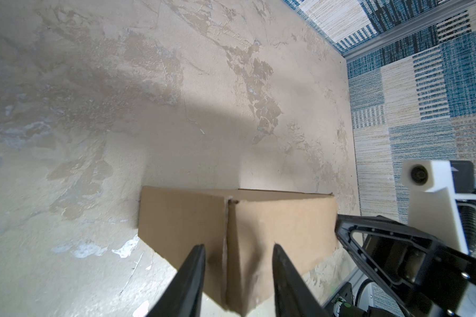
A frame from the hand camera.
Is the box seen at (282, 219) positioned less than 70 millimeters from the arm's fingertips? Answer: yes
